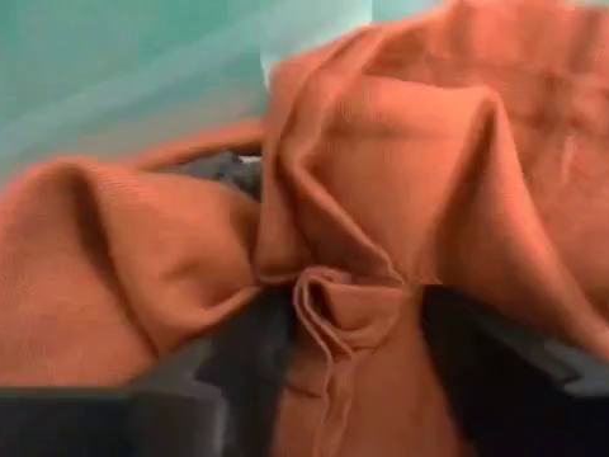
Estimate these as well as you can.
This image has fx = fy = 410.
Please report the distance between the lens and the orange towel at column 385, row 205. -> 0.095 m
Please report the distance between the lens and the point at column 34, row 211. -> 0.095 m
Please report the distance between the lens and the point at column 275, row 335. -> 0.083 m
Please report the distance between the lens and the point at column 496, row 372. -> 0.072 m
Please report the distance between the lens and the point at column 184, row 359. -> 0.066 m
Please report the distance between the lens and the point at column 330, row 310. -> 0.094 m
What's the distance from my viewpoint to the point at column 562, row 331? -> 0.085 m
Compute the depth of the point at column 84, row 306 in camera coordinates. -> 0.097 m
